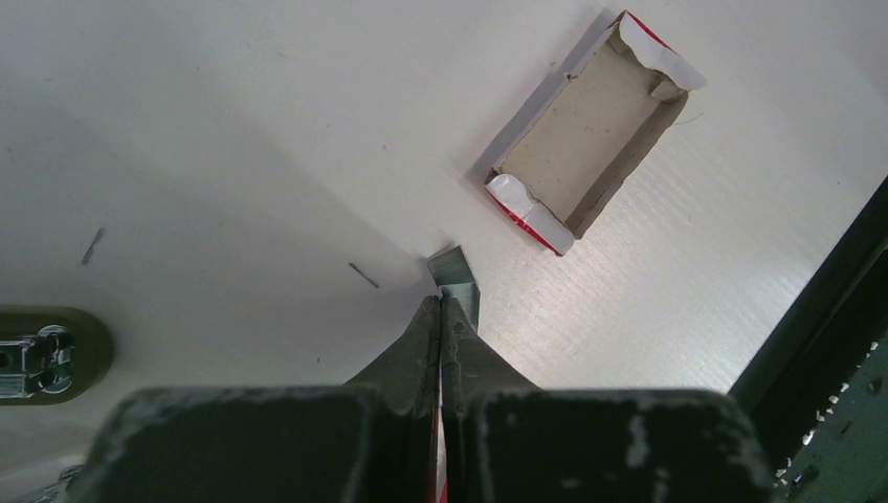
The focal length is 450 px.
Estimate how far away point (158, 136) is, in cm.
13.6
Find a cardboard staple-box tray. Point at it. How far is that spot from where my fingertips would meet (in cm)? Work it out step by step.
Where the fingertips would meet: pixel (441, 308), depth ≈ 14.9 cm
Cardboard staple-box tray: pixel (593, 131), depth ≈ 16.1 cm
Forward = object depth − fingertip depth = 16.1 − 14.9 = 1.2 cm
Right of the fingertips ≈ 5.4 cm
Down from the fingertips ≈ -6.1 cm
Straight-line distance = √(forward² + right² + down²) = √(1.2² + 5.4² + (-6.1)²) = 8.2 cm
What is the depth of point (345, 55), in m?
0.144
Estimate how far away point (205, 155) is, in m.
0.139
